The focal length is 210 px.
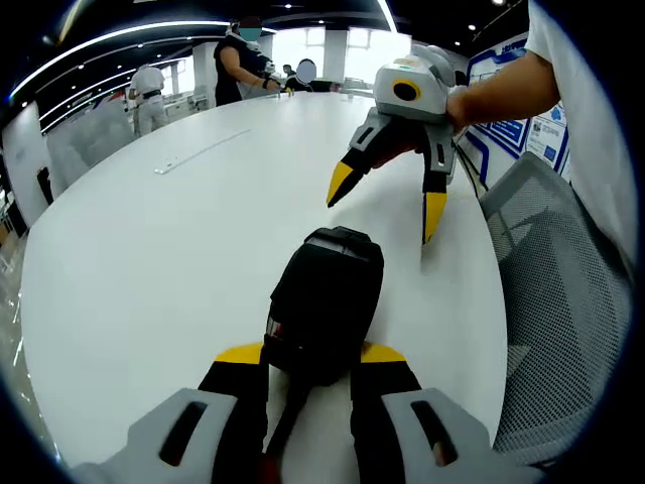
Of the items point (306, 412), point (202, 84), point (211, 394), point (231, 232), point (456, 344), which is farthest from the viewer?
point (202, 84)

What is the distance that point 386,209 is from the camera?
0.873ft

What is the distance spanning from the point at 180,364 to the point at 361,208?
253 mm

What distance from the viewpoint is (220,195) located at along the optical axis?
269 mm

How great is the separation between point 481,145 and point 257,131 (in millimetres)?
3135

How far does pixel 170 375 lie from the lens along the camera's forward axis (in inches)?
4.23

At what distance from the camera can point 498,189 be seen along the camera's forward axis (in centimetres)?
28.3

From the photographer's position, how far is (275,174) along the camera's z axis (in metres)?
0.31

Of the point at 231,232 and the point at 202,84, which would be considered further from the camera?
the point at 202,84

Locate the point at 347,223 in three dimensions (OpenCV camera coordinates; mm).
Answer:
(32, -25, 239)

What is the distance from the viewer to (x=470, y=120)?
0.621ft

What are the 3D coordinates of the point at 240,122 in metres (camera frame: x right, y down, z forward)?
(-0.259, -0.406, 0.588)

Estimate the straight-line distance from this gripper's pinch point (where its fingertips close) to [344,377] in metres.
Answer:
0.04

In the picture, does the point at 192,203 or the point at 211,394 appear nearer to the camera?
the point at 211,394

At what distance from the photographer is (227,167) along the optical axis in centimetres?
33.0

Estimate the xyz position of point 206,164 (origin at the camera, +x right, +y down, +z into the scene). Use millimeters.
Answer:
(-213, -152, 343)

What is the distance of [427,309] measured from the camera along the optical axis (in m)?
0.17

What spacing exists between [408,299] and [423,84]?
19.3cm

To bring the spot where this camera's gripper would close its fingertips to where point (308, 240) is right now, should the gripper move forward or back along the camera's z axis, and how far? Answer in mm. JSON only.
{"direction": "back", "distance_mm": 24}

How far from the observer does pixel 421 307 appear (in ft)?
0.55

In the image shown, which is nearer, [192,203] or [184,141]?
[192,203]

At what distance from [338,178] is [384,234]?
0.08m

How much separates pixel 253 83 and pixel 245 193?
132.9 centimetres

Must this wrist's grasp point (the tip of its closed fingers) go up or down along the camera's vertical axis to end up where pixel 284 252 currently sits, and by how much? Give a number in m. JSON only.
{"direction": "up", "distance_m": 0.052}

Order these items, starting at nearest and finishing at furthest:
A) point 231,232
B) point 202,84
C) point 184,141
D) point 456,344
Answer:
point 456,344
point 231,232
point 184,141
point 202,84

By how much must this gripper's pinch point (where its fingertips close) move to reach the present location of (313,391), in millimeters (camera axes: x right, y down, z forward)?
(-7, 38, 1)

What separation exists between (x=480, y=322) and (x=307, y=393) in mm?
169
